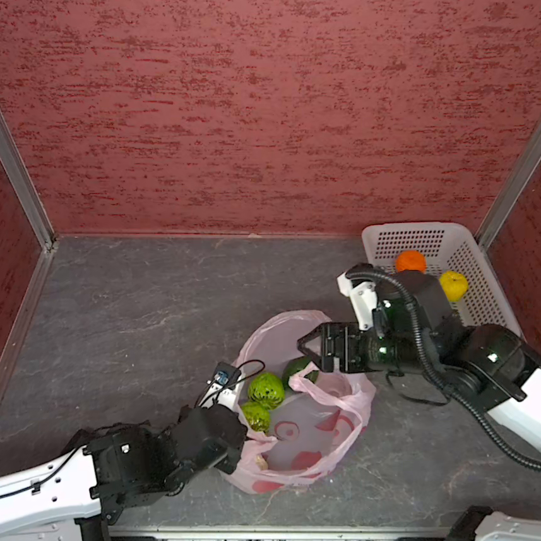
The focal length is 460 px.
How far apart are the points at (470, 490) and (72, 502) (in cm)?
70.5
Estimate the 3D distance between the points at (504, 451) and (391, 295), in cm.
18.2
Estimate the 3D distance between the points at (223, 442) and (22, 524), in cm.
21.8
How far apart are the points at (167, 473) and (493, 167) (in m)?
1.037
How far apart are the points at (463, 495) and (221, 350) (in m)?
0.543
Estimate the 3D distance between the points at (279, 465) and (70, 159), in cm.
82.8
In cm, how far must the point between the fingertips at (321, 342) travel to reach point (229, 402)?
16.7
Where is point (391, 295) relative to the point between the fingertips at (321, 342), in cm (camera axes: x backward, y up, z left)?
18.9, 7.7, -4.8
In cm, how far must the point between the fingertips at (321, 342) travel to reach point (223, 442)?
24.3
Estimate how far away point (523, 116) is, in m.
1.009
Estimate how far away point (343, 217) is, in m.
1.219
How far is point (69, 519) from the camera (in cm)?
64.0
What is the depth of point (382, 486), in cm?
83.8
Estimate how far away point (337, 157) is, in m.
1.080
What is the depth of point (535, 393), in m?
0.451
